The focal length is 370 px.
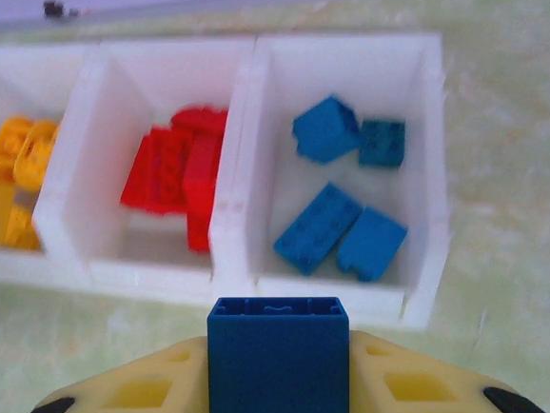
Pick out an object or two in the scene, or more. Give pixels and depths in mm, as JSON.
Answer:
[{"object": "blue brick", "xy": [277, 363], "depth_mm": 80}, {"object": "blue container", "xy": [424, 168], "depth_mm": 212}]

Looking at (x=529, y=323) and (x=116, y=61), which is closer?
(x=529, y=323)

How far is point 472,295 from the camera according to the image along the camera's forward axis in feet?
0.841

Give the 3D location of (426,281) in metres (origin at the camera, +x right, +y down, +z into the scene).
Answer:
(0.085, 0.042, 0.208)

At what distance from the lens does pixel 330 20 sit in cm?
35.1

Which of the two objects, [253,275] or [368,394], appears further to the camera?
[253,275]

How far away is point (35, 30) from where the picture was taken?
1.361ft

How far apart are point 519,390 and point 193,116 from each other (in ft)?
0.969

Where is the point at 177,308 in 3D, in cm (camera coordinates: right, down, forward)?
(-7.5, 7.9, 28.3)

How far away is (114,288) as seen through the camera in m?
0.260

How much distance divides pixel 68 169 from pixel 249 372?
0.718 feet

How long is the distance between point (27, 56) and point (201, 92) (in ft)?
0.458

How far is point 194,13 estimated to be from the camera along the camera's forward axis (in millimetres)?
383

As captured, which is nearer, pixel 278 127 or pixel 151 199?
pixel 151 199

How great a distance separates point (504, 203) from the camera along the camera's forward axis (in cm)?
27.3

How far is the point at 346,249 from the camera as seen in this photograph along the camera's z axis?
245mm

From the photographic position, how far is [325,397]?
0.080m

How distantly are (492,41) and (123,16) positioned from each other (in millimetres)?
375
